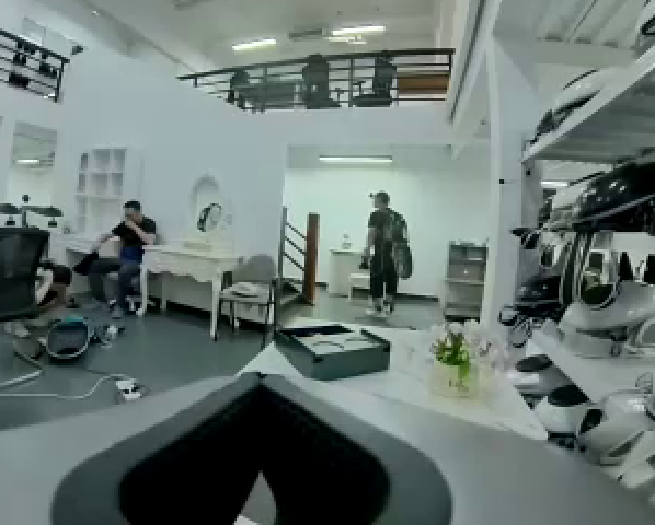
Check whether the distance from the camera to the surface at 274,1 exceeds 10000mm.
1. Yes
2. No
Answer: 2.
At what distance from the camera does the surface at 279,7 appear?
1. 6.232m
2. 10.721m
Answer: 1.
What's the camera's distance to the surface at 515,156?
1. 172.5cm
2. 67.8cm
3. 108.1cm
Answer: 1.
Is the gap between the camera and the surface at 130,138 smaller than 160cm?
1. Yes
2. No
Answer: 2.
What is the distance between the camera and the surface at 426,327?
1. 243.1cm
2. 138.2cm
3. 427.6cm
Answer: 3.
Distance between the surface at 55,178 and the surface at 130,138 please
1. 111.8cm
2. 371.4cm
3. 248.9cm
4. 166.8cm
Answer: 4.
